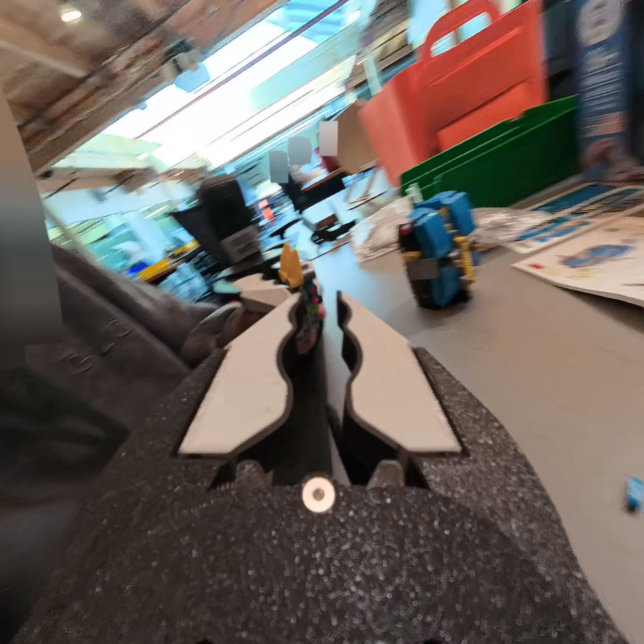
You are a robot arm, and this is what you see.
Length of the straight line joining the blue brick model at (439, 258) and the green bin at (494, 167)?
A: 909 millimetres
B: 1606 millimetres
C: 291 millimetres
D: 515 millimetres
Answer: C: 291 millimetres
Straight-line distance, the orange bag at (460, 83) to the spot at pixel (156, 76)?
A: 24320 millimetres
B: 5377 millimetres
C: 51721 millimetres
D: 11436 millimetres
Answer: B: 5377 millimetres
Which object, the spot at pixel (37, 6) or the orange bag at (460, 83), has more distance to the camera?
A: the spot at pixel (37, 6)
B: the orange bag at (460, 83)
Answer: A: the spot at pixel (37, 6)
Find the depth of the blue brick model at (439, 258).
A: 276 millimetres
B: 1123 millimetres
C: 556 millimetres
Answer: A: 276 millimetres
